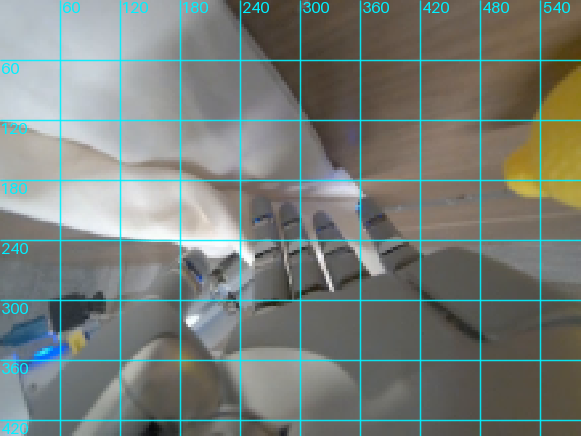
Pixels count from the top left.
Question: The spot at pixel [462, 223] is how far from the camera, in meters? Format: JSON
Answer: {"answer_m": 0.350}

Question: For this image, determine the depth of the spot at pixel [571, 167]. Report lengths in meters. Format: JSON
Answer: {"answer_m": 0.104}

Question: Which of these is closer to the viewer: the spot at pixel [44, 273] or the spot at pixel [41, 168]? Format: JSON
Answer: {"answer": "spot at pixel [41, 168]"}

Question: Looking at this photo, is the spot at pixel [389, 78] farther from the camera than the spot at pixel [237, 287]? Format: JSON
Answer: {"answer": false}

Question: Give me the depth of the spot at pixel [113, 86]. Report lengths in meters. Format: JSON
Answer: {"answer_m": 0.108}

